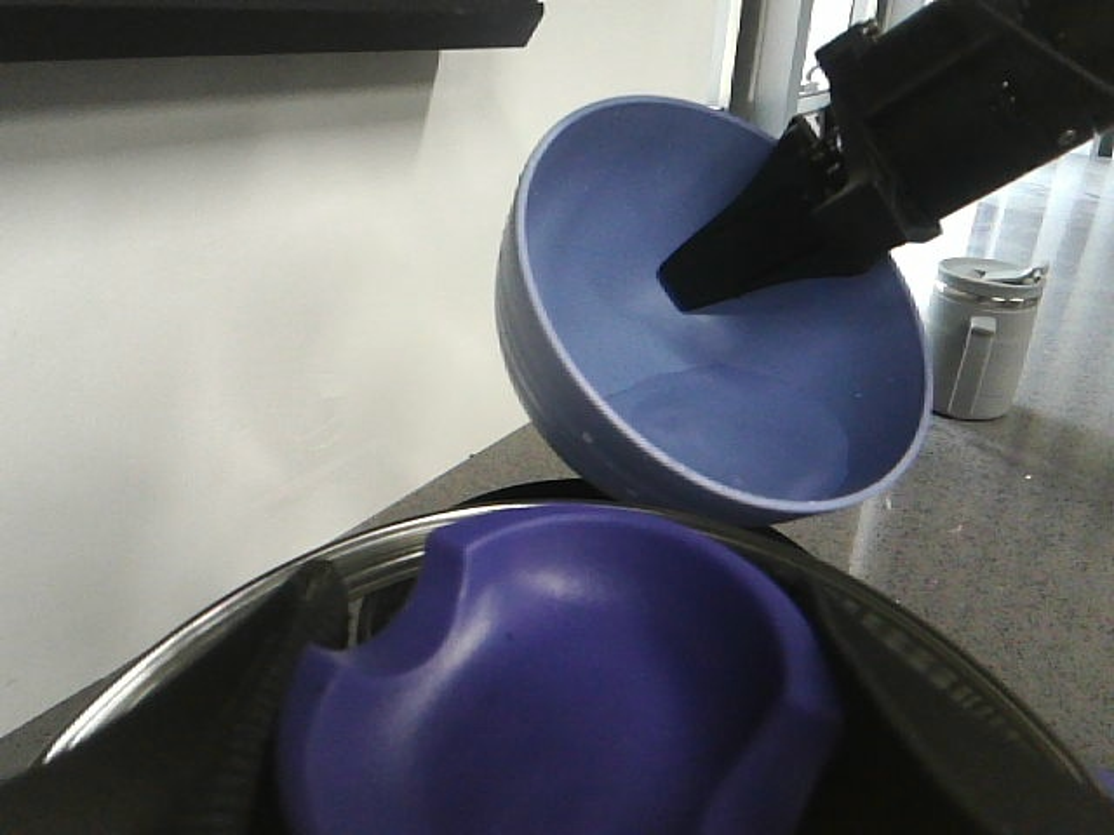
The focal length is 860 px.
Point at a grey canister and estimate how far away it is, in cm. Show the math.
Position in the image: (980, 320)
Opposite edges: (956, 416), (995, 260)
Apparent size = √((995 − 956)² + (416 − 260)²) = 161 px
Real size ≈ 13.8 cm
Depth = focal length × real size ÷ apparent size = 860 × 13.8 ÷ 161 = 73.7 cm
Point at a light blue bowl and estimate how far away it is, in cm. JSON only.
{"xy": [768, 407], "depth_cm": 31.0}
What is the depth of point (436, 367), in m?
0.585
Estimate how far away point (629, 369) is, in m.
0.312
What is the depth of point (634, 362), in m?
0.314
